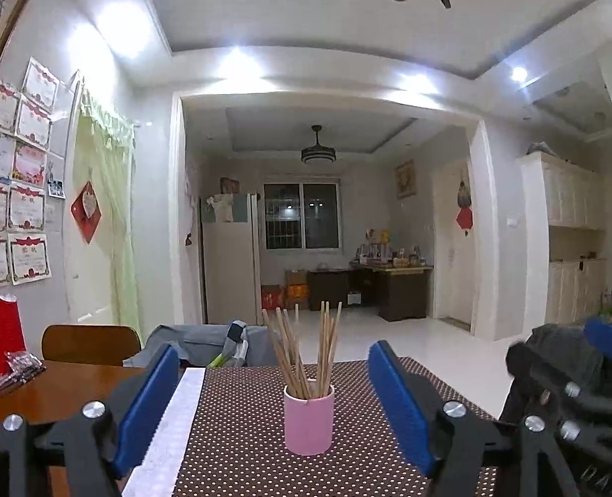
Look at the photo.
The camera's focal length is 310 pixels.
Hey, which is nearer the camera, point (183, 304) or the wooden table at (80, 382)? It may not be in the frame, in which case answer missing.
wooden table at (80, 382)

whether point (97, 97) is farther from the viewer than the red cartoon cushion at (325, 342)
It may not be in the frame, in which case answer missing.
missing

